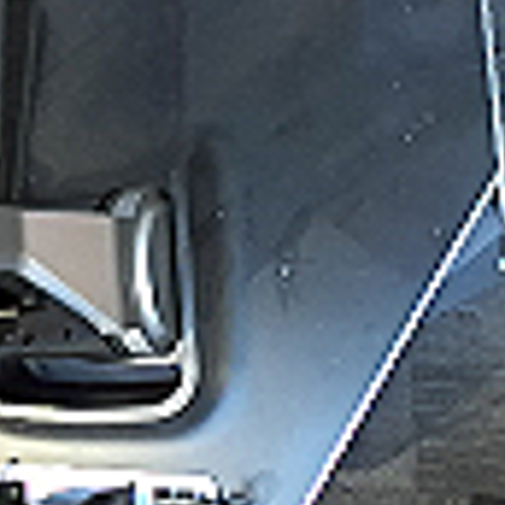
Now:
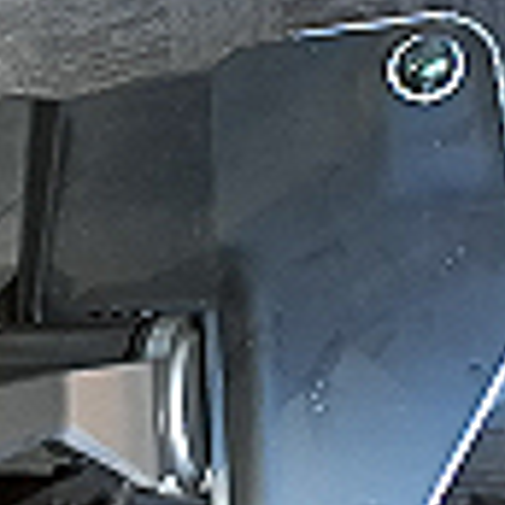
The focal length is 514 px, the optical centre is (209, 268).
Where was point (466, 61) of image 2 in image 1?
out of view
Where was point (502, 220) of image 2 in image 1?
[470, 85]
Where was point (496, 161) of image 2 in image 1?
[467, 23]
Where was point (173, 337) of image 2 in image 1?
[138, 204]
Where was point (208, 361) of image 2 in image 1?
[176, 229]
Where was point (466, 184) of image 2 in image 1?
[437, 50]
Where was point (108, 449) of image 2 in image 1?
[69, 288]
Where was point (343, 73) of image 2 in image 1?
out of view
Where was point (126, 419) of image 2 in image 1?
[88, 264]
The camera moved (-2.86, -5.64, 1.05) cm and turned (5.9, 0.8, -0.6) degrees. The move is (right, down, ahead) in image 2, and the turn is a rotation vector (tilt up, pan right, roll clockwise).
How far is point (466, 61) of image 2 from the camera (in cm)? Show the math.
Match in image 1: out of view, so can't triangulate
Estimated depth ≈ 39.9 cm
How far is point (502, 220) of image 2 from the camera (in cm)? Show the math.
Match in image 1: (470, 85)
Lens distortion: small
Corrected for the turn = (470, 85) rotated by (-5.9, -0.8, 0.6) degrees = (455, 146)
Shift in y = 146 - 220 = -74 px
Pixels from centre = 146 - 268 = -122 px
Depth = (focal length × move down - pixels from centre × move ahead) / shift = (514 × (-5.64) - (-122) × 1.05) / (-74) = (-2898.96 - (-128.1)) / (-74) = -2770.86 / (-74) = 37.4 cm
